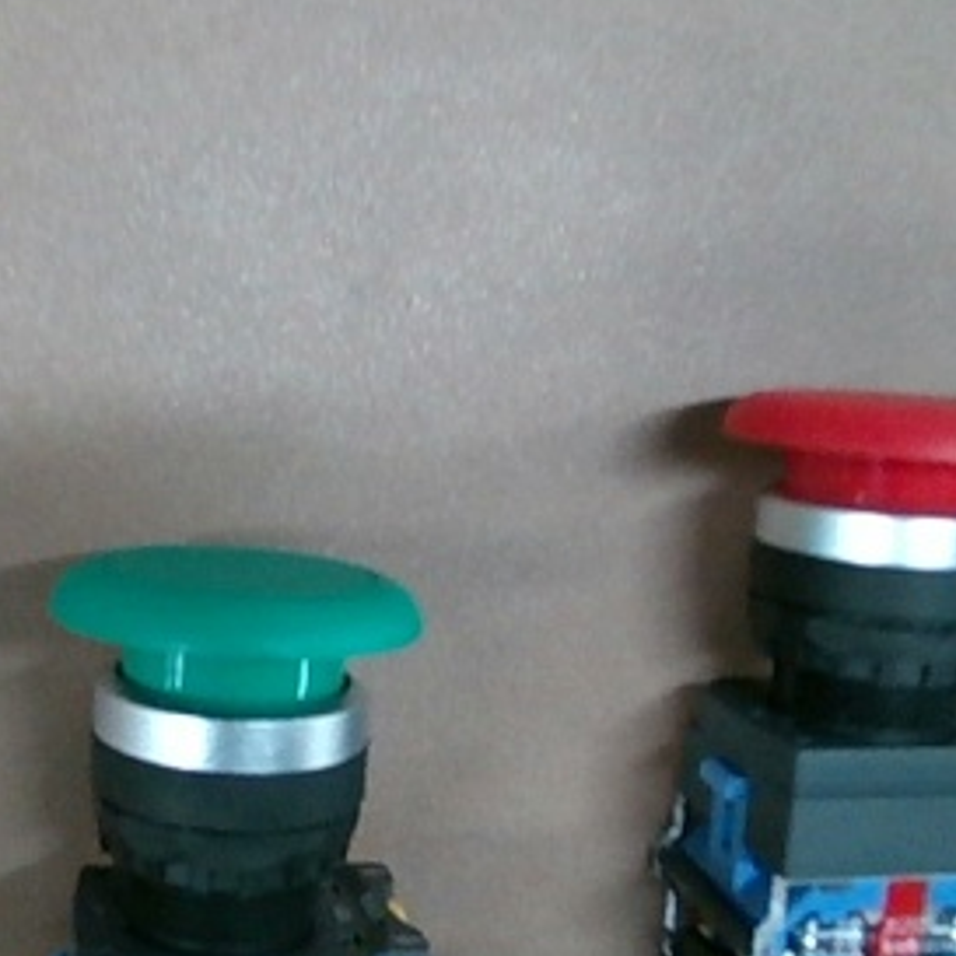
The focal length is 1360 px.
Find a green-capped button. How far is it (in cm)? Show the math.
Location: (225, 632)
Edge pixels: (75, 632), (418, 632)
Span in pixels = 418 - 75 = 343 px
True span ≈ 3.3 cm
Distance = focal length * true span / span in pixels = 1360 * 3.3 / 343 = 13.1 cm
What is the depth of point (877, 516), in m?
0.145
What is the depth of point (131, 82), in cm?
15.2
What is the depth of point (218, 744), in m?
0.128
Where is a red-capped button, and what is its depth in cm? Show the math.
Location: (915, 456)
Edge pixels: (902, 513), (909, 398)
Span in pixels = sqrt((909 - 902)^2 + (513 - 398)^2) = 115 px
True span ≈ 1.3 cm
Distance = focal length * true span / span in pixels = 1360 * 1.3 / 115 = 15.4 cm
